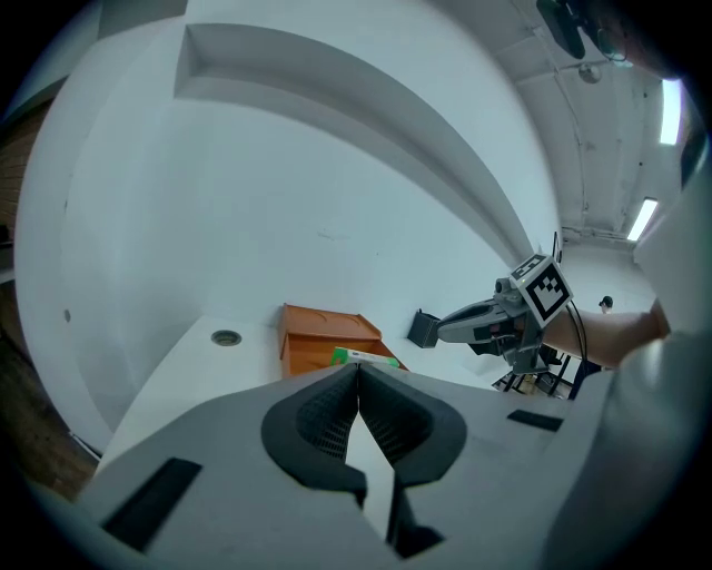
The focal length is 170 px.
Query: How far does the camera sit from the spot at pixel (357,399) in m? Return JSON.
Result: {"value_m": 0.096}
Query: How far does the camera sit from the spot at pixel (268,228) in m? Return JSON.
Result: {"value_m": 0.415}
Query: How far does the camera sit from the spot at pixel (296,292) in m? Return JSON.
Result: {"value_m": 0.485}
